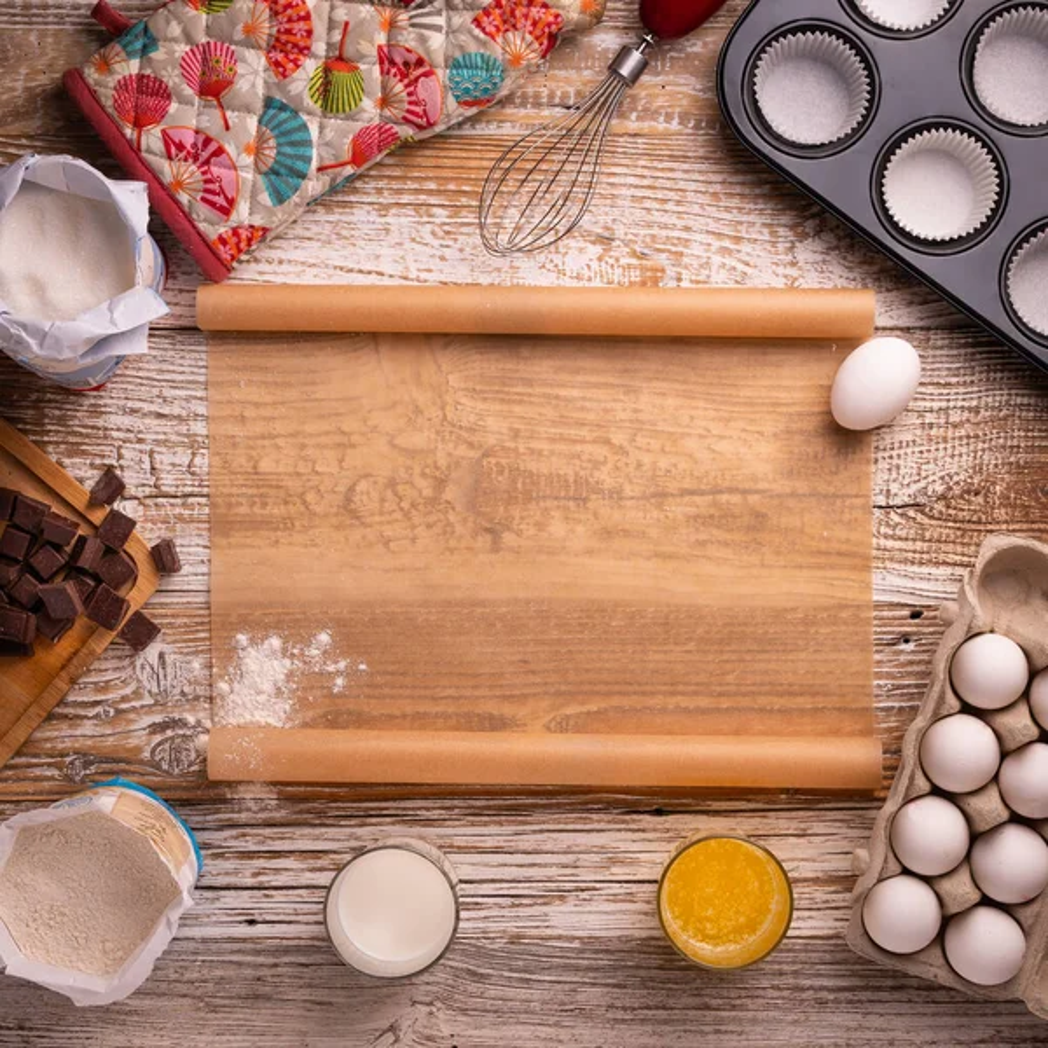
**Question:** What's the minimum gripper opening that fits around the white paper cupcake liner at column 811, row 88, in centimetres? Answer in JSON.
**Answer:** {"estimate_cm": 6.5}

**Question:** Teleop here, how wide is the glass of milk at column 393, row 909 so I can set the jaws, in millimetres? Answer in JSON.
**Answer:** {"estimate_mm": 75}

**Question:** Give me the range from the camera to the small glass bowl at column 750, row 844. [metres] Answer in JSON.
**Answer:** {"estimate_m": 0.875}

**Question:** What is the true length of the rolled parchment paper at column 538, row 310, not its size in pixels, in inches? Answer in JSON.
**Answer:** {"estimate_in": 14.2}

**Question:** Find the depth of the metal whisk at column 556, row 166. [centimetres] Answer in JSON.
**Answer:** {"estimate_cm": 90.9}

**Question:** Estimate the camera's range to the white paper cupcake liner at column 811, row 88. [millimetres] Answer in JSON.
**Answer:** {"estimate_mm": 899}

